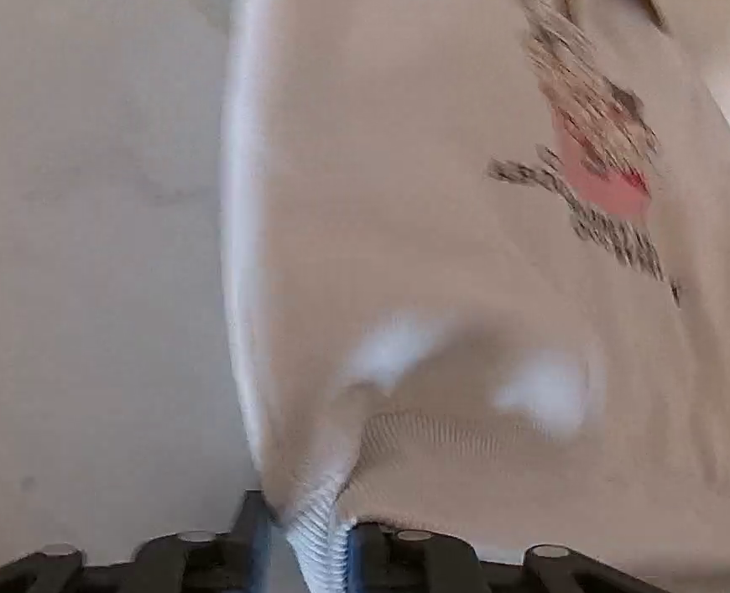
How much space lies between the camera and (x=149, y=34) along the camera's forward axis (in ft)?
0.672

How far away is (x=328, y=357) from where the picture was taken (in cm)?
16.3

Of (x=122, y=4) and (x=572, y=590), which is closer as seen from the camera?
(x=572, y=590)

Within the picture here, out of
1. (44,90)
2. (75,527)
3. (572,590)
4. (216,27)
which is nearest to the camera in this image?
(572,590)

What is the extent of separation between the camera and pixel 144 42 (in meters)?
0.203

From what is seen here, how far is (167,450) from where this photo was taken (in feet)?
0.546

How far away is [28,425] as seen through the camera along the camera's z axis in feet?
0.477

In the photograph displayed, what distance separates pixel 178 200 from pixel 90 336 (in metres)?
0.054

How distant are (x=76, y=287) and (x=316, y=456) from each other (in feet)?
0.273

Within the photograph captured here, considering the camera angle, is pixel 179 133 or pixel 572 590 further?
pixel 179 133

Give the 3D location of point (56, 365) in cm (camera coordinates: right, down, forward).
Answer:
(-8.3, 1.8, 15.5)

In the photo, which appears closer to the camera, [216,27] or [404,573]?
[404,573]

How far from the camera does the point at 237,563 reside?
3.87 inches

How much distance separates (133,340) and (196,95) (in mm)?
93

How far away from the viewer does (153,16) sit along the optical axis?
0.208 metres

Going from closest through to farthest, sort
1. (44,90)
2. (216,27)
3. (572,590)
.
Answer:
(572,590) < (44,90) < (216,27)

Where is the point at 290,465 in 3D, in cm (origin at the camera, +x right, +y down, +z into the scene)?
(-1.8, 4.1, 14.9)

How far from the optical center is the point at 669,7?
3.697ft

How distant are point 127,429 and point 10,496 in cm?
3.8

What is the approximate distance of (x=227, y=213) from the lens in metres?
0.200

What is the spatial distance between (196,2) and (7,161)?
0.105m

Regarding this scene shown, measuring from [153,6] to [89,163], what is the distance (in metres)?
0.077

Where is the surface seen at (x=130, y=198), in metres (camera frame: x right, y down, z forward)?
(-0.071, -0.031, 0.183)
